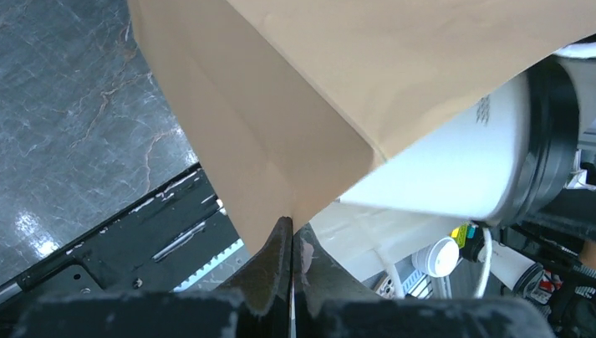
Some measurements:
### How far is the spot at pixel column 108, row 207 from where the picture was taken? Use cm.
37.5 cm

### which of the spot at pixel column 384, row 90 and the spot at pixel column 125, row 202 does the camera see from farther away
The spot at pixel column 125, row 202

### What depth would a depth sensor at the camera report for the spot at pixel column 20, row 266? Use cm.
33.8 cm

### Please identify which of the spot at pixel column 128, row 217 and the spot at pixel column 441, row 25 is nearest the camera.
The spot at pixel column 441, row 25

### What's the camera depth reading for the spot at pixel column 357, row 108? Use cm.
10.9 cm

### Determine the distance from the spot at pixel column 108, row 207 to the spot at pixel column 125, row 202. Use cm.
1.8 cm

